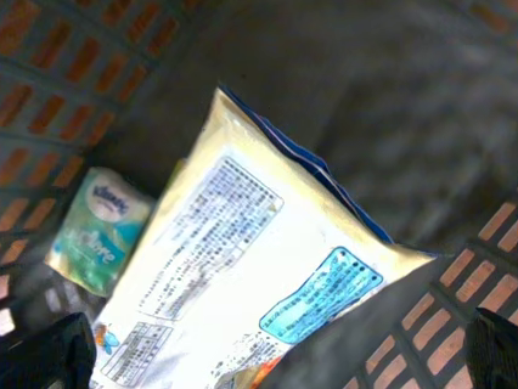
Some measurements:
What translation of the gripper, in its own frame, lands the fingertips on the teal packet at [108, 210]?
11.3 cm to the left; 5.2 cm down; 15.5 cm forward
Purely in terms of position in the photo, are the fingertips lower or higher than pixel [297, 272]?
Lower
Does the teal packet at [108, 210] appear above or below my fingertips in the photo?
Above
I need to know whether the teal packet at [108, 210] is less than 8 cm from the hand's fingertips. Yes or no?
No
